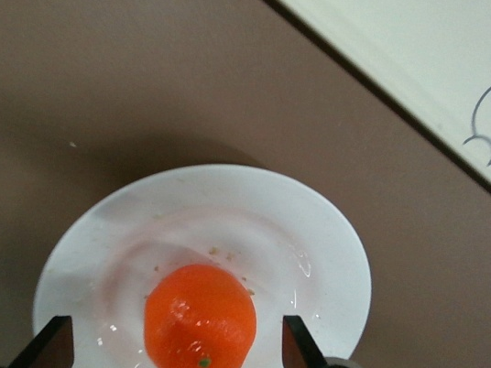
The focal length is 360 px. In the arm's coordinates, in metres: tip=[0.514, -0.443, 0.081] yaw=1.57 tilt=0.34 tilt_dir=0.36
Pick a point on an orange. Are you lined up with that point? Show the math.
Orange: at (200, 323)
Going straight down, the gripper lands at: (170, 237)
Gap right in the picture ≈ 0.012 m
Gap up in the picture ≈ -0.023 m
Picture right, in the arm's axes = (cos(yaw), sin(yaw)) = (cos(1.57), sin(1.57)) = (0.001, 1.000)
Picture up, in the arm's axes = (-sin(yaw), cos(yaw)) = (-1.000, 0.001)
Move = gap right × picture right + gap up × picture up = 0.012 × (0.001, 1.000) + (-0.023) × (-1.000, 0.001) = (0.023, 0.012) m
Goal = tip + move = (0.514, -0.443) + (0.023, 0.012) = (0.537, -0.431) m
Distance to move = √(0.023² + 0.012²) = 0.026 m
Lined up (within 0.02 m)? 0.026 ≥ 0.02, so no
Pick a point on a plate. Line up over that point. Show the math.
Plate: at (89, 231)
Going straight down, the gripper lands at: (170, 237)
Gap right in the picture ≈ -0.049 m
Gap up in the picture ≈ 0.017 m
Picture right, in the arm's axes = (cos(yaw), sin(yaw)) = (cos(1.57), sin(1.57)) = (0.001, 1.000)
Picture up, in the arm's axes = (-sin(yaw), cos(yaw)) = (-1.000, 0.001)
Move = gap right × picture right + gap up × picture up = -0.049 × (0.001, 1.000) + 0.017 × (-1.000, 0.001) = (-0.017, -0.049) m
Goal = tip + move = (0.514, -0.443) + (-0.017, -0.049) = (0.497, -0.492) m
Distance to move = √((-0.017)² + (-0.049)²) = 0.052 m
Lined up to begin with (within 0.02 m)? 0.052 ≥ 0.02, so no
